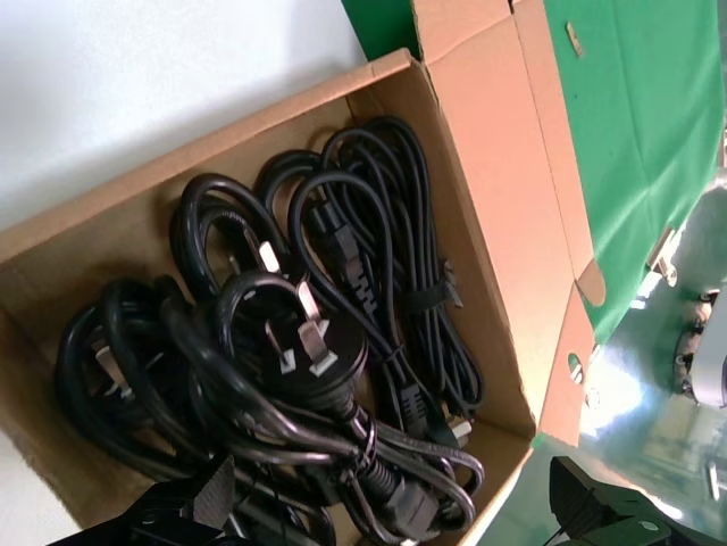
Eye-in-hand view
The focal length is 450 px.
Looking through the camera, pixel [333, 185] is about 22.0 cm away.
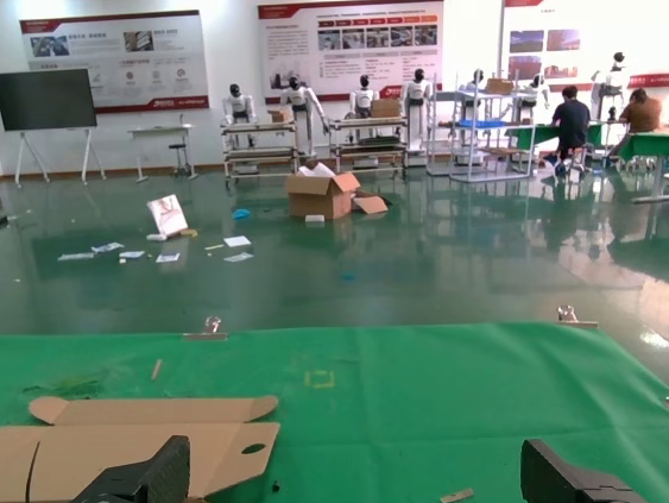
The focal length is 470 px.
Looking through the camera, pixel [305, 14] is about 676.5 cm away.
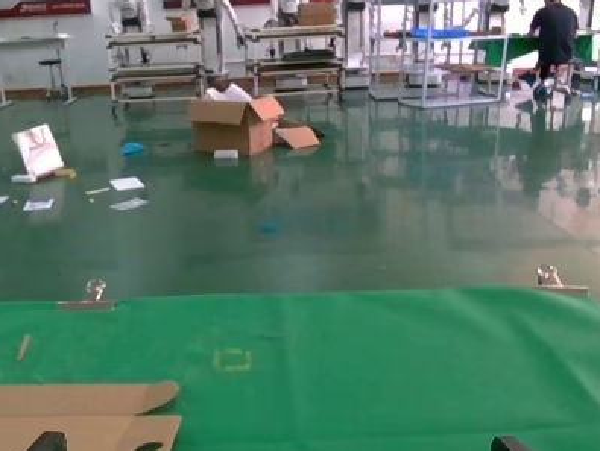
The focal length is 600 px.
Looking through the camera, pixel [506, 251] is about 317.9 cm away.
